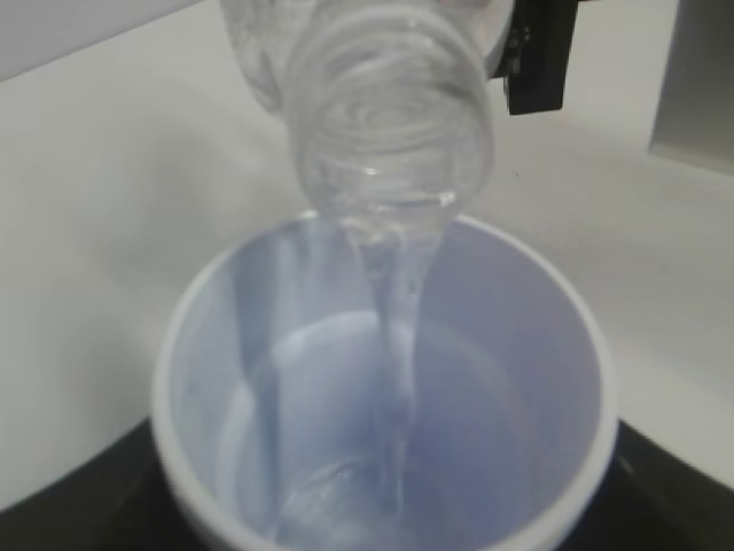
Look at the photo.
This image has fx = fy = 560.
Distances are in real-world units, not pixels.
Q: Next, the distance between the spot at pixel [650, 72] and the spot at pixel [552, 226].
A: ~0.185 metres.
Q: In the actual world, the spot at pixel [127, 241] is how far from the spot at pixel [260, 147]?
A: ~0.097 metres.
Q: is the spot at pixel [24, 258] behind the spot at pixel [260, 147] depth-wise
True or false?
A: False.
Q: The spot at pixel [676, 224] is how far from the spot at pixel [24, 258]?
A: ~0.331 metres.
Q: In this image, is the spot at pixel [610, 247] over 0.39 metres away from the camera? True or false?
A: False.
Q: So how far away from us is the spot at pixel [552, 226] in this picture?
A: ~0.298 metres.
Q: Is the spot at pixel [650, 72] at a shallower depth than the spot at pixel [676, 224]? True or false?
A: False.
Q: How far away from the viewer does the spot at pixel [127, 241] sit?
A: ~0.285 metres.
